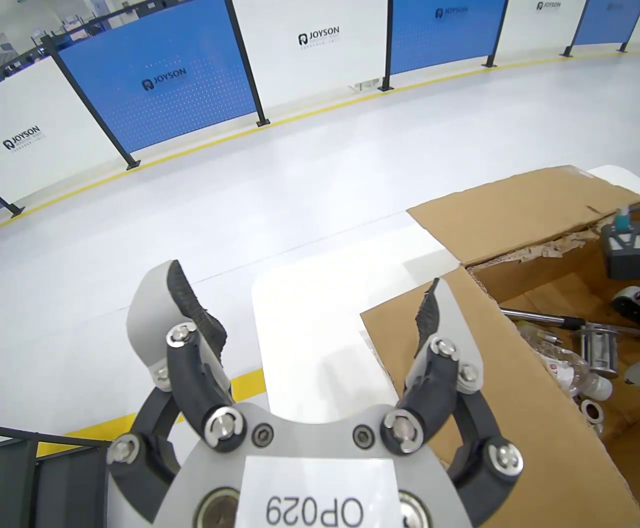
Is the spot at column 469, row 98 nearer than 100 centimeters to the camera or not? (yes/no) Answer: no
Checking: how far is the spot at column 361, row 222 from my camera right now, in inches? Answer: Its depth is about 56.4 inches.
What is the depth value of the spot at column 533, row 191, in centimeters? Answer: About 30.4 centimeters.
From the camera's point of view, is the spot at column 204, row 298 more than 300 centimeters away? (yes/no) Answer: no
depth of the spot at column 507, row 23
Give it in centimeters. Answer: Roughly 231.7 centimeters.
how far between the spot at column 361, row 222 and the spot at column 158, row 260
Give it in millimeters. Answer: About 1280 millimeters, straight-line.
